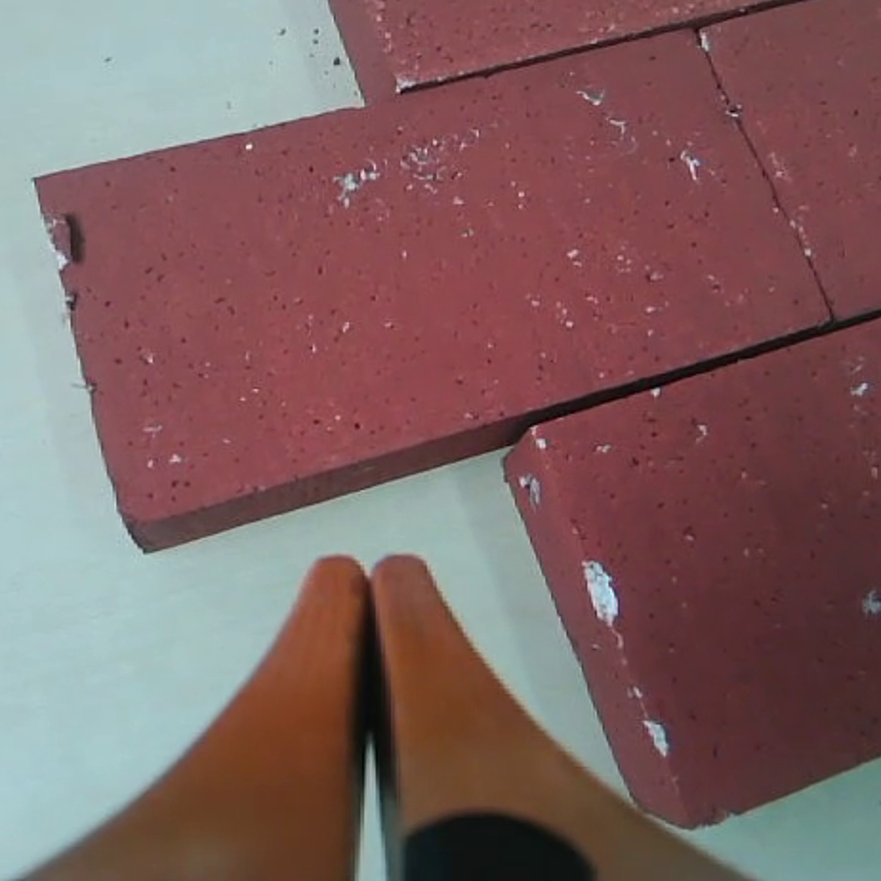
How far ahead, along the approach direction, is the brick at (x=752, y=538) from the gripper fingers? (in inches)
5.7 inches
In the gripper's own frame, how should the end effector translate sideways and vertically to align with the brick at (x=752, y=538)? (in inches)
Right 4.5 inches, down 2.8 inches
